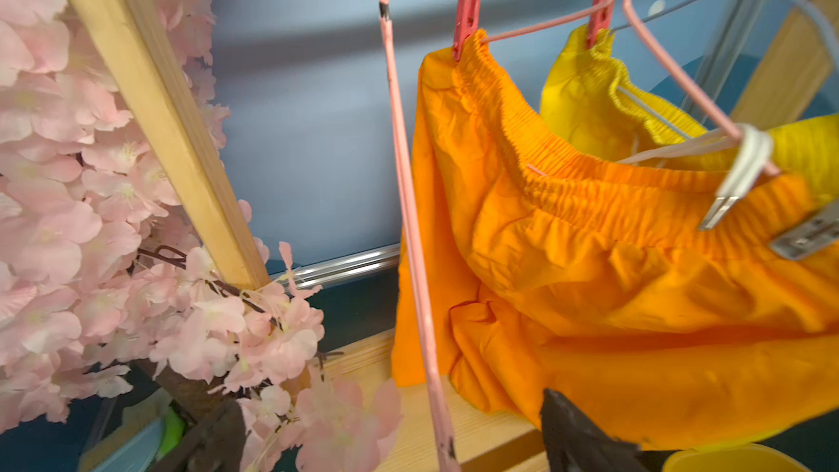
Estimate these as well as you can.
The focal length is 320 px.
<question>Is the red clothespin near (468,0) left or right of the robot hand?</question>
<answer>Right</answer>
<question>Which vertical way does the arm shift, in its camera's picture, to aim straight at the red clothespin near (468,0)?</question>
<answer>Up</answer>
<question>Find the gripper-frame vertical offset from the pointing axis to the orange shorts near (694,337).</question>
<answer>Down 8.1 centimeters</answer>
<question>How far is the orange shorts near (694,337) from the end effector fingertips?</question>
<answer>About 25.0 centimeters</answer>
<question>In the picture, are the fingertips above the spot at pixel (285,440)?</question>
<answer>Yes</answer>
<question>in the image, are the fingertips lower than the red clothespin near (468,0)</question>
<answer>Yes</answer>
